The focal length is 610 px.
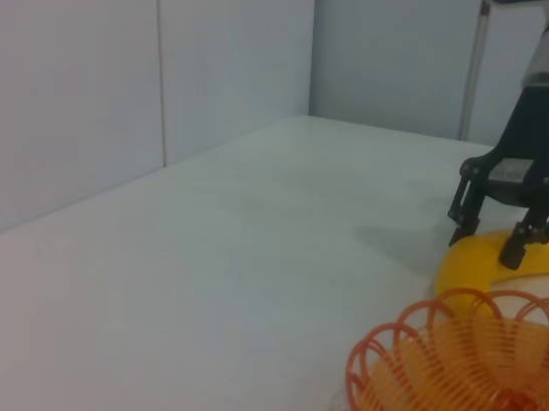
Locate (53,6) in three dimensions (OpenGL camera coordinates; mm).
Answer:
(-177, 161, -504)

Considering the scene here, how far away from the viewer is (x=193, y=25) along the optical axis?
0.670 metres

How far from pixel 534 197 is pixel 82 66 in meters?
0.386

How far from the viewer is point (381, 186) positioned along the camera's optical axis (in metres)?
0.663

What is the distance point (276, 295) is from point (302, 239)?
98 mm

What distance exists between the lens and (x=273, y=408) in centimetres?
33.0

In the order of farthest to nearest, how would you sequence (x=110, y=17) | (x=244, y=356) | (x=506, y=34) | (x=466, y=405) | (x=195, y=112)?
(x=506, y=34)
(x=195, y=112)
(x=110, y=17)
(x=244, y=356)
(x=466, y=405)

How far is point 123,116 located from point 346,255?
0.264m

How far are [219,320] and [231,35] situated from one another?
0.435 meters

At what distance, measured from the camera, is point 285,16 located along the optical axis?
2.775ft

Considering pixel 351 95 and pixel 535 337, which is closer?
pixel 535 337

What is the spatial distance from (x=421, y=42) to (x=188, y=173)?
0.415 m

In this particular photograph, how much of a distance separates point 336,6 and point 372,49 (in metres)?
0.084

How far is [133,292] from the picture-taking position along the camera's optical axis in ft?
1.428

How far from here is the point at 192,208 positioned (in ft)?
1.914

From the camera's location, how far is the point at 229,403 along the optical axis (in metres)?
0.332

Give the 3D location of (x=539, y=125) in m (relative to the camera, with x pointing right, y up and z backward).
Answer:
(0.194, 0.059, -0.452)

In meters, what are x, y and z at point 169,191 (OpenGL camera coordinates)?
(-0.106, 0.014, -0.620)

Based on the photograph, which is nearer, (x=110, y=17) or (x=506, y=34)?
(x=110, y=17)

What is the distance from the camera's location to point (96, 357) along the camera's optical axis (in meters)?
0.365

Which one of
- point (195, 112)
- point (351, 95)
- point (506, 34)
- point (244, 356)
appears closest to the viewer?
point (244, 356)

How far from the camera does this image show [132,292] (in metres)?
0.435

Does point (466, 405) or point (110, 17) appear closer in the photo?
point (466, 405)
